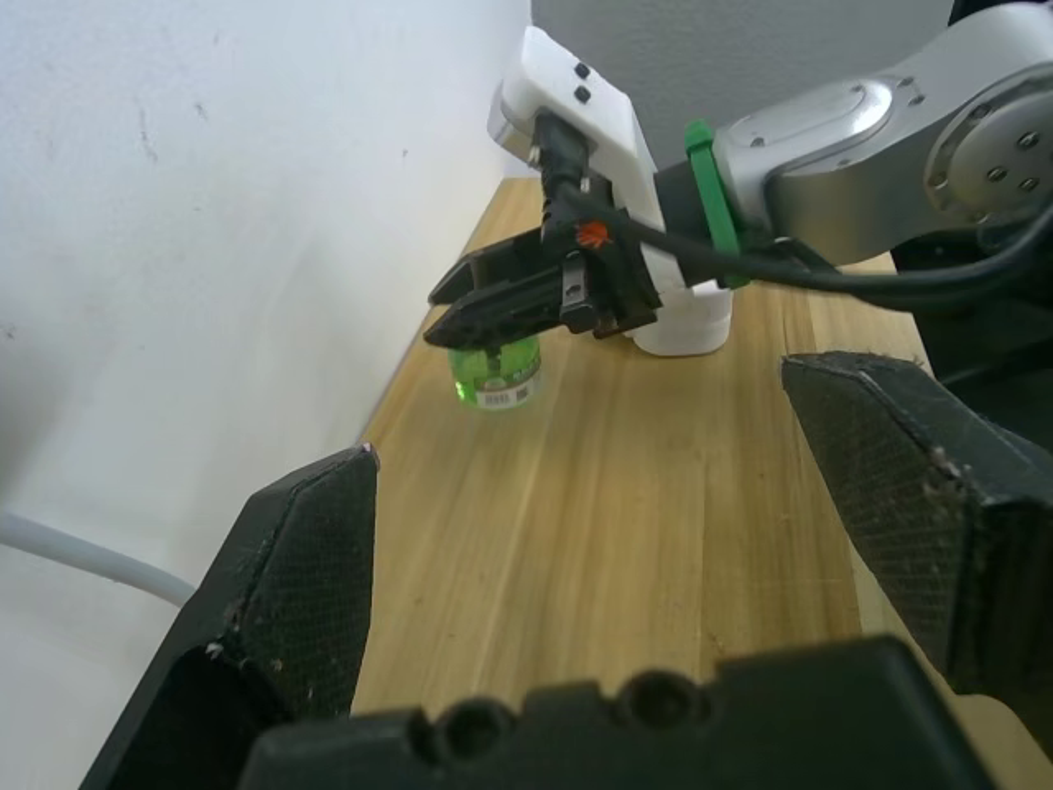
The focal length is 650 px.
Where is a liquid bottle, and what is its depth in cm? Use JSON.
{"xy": [492, 377], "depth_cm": 31.7}
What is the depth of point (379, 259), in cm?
31.1
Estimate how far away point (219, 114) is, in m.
0.208
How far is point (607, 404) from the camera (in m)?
0.336
